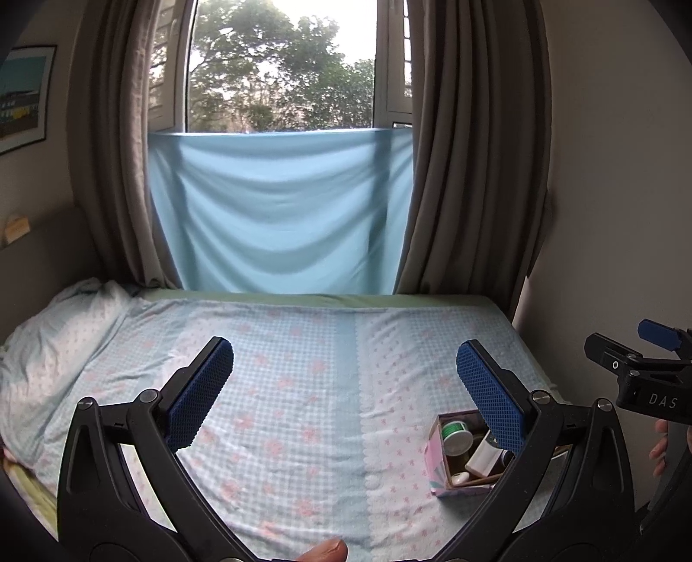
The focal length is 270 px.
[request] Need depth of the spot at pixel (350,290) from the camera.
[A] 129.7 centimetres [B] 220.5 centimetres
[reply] [A]
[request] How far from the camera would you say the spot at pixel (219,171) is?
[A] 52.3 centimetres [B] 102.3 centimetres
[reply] [B]
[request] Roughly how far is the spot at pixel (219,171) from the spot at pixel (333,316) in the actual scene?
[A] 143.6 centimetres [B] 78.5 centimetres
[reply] [B]
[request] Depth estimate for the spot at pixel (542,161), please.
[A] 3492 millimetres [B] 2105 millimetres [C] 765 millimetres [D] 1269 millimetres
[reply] [C]
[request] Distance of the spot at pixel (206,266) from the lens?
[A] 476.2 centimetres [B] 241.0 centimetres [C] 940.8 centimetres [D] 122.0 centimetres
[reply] [D]
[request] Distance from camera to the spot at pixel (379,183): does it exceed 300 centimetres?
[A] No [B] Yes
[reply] [A]
